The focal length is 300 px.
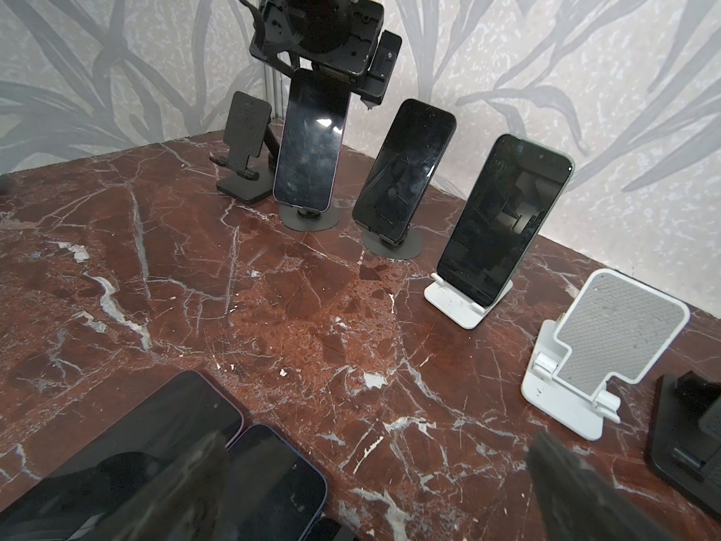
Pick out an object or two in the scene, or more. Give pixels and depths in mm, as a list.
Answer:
- wall [609,117]: 397 mm
- purple phone [311,140]: 369 mm

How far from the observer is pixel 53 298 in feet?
0.970

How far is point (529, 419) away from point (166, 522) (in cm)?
27.1

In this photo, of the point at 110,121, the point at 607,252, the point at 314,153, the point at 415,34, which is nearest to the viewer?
the point at 314,153

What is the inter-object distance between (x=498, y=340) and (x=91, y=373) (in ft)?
1.181

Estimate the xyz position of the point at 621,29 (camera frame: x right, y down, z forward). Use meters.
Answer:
(0.319, -0.275, 0.357)

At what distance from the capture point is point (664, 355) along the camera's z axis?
320mm

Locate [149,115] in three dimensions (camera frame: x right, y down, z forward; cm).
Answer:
(-39.8, -27.4, 60.0)

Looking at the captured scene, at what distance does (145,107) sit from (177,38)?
5.12 inches

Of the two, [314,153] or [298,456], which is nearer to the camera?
[298,456]

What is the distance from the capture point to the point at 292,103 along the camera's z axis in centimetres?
36.6

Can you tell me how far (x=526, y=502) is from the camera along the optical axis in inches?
8.21

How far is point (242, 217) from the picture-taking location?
0.419m

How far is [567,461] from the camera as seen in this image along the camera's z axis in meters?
0.075

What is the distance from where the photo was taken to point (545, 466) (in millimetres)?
83

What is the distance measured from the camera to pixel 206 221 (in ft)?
1.325

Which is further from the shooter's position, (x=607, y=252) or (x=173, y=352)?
(x=607, y=252)
